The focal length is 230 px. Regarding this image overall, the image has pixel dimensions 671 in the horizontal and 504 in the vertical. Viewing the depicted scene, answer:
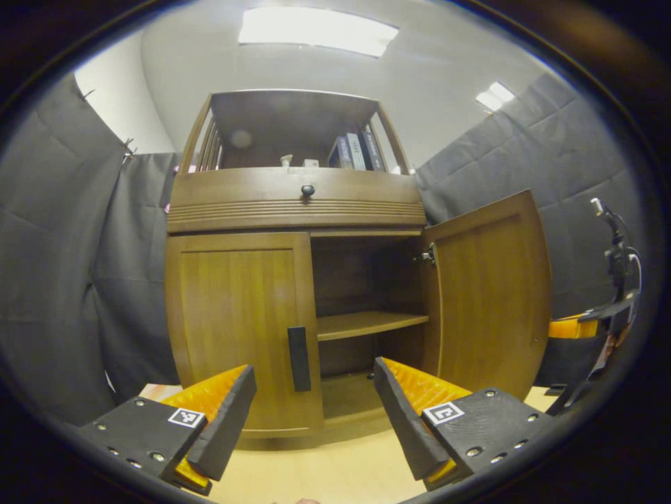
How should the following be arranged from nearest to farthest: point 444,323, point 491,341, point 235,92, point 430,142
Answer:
point 491,341, point 444,323, point 235,92, point 430,142

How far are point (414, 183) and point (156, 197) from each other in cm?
116.5

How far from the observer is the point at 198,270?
360 mm

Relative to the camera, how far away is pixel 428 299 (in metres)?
0.50

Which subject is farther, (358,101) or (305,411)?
(358,101)

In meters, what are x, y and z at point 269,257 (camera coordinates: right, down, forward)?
(-0.124, 0.011, 0.409)

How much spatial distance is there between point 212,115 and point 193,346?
2.761 ft

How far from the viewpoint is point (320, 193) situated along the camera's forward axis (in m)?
0.46

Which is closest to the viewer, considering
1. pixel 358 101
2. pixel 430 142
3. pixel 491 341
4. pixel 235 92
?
pixel 491 341

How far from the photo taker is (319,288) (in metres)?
0.74

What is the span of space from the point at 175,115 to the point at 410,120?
253.9 centimetres

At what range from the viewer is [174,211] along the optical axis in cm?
36.6

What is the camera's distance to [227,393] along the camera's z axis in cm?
9.3

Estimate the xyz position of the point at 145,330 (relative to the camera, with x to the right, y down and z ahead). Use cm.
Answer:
(-79.8, 38.7, 64.1)

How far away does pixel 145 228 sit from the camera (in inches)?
30.26

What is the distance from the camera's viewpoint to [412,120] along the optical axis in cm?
175.9

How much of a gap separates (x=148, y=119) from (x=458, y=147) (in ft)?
8.98

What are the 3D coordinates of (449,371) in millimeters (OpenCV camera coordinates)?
(271, 304, 397)

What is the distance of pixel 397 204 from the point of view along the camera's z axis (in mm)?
509

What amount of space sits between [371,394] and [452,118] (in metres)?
2.18

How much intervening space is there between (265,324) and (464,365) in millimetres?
429

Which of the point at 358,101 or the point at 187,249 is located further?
the point at 358,101

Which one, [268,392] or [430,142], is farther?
[430,142]
